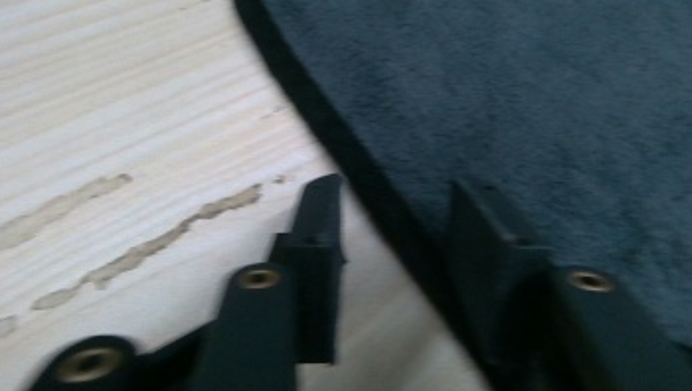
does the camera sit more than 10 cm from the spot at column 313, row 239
no
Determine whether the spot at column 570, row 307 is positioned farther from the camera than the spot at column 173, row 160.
no
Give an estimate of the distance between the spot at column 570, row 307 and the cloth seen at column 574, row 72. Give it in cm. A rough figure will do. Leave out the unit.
10
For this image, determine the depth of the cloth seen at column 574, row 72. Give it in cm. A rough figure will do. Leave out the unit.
14
